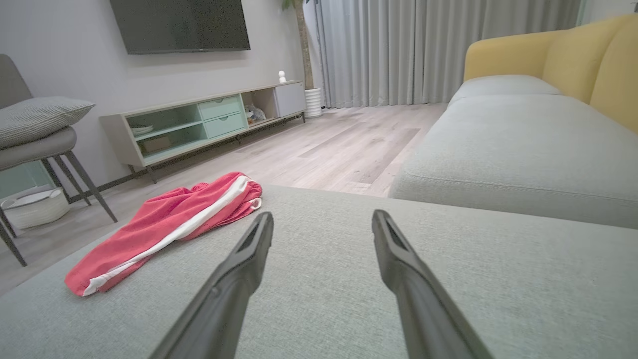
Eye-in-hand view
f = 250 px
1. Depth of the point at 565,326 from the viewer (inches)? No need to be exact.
7in.
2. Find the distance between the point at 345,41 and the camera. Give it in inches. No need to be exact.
134in.
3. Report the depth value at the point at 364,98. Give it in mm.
3631mm.
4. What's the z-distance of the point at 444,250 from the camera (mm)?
260mm.
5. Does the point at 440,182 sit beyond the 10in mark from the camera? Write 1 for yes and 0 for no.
1
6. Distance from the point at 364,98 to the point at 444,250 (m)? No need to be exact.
3.75m.
